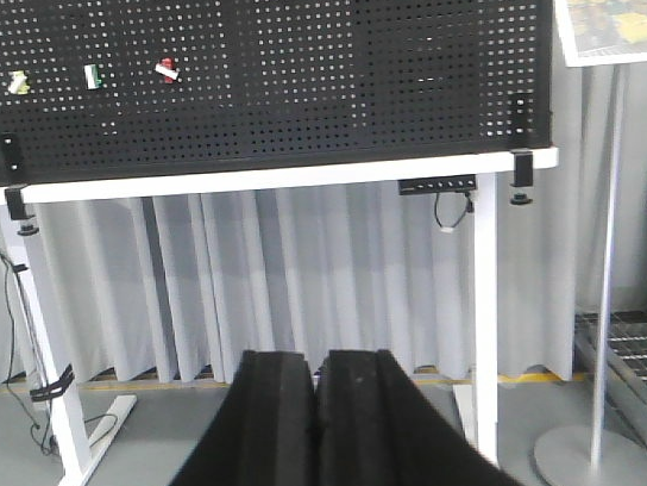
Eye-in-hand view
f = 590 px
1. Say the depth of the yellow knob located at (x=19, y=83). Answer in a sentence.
Its depth is about 0.98 meters.
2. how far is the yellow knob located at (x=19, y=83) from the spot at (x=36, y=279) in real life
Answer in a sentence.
They're about 0.56 meters apart.
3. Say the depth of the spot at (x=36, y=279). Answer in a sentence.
The spot at (x=36, y=279) sits about 1.39 meters away.
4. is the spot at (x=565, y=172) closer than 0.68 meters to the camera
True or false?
False.
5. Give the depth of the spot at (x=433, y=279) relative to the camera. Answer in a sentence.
It's 1.80 meters away.
